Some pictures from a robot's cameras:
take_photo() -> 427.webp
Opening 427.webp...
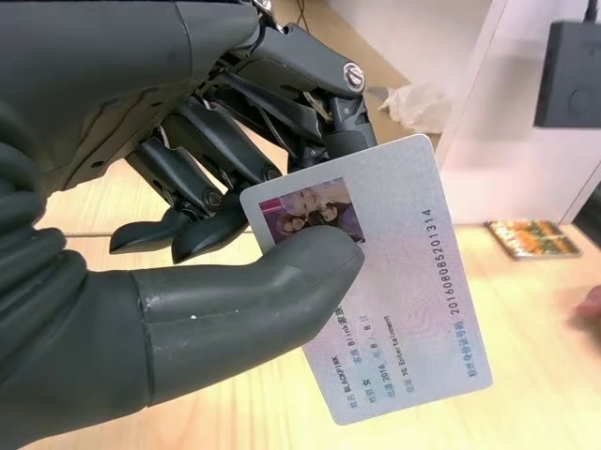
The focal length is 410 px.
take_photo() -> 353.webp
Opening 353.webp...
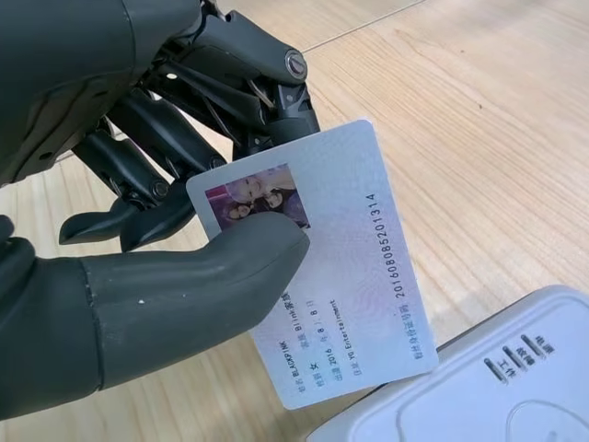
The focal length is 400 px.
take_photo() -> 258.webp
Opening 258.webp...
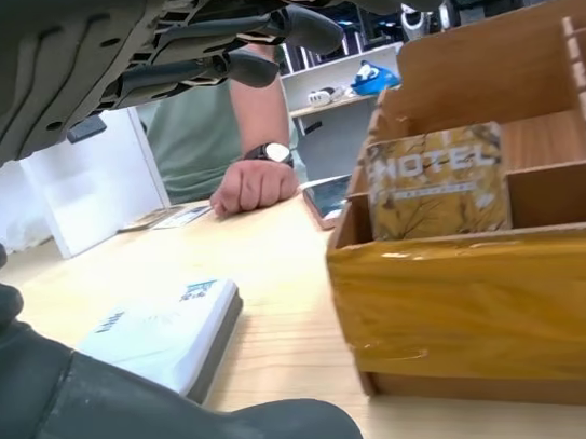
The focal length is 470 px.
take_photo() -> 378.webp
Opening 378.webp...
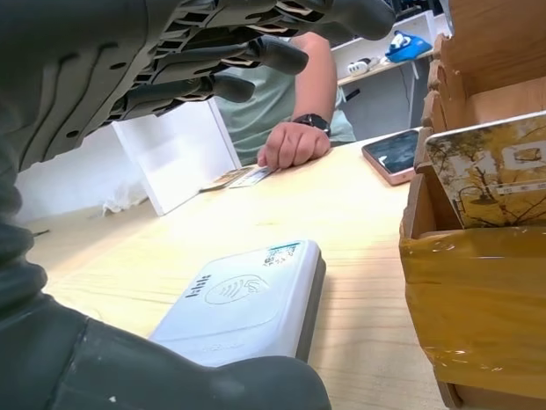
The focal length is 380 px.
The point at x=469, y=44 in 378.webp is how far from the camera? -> 19.8 centimetres
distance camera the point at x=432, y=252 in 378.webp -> 10.1 centimetres
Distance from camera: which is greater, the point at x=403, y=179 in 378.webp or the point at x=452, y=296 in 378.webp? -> the point at x=403, y=179 in 378.webp
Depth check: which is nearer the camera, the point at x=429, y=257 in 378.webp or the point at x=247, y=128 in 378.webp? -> the point at x=429, y=257 in 378.webp
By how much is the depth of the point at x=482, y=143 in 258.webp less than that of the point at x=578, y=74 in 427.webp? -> 6.6 centimetres
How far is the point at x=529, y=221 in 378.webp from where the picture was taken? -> 9.0 centimetres
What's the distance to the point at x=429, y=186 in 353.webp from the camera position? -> 19.2 centimetres
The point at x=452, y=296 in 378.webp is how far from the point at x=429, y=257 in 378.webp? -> 1.4 centimetres
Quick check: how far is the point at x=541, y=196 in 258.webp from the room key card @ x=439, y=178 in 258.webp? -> 3.6 centimetres
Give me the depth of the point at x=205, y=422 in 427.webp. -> 21.1 centimetres
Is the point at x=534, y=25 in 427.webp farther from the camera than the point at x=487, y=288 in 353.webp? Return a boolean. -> true
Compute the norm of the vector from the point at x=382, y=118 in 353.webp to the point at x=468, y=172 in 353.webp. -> 5.9 centimetres
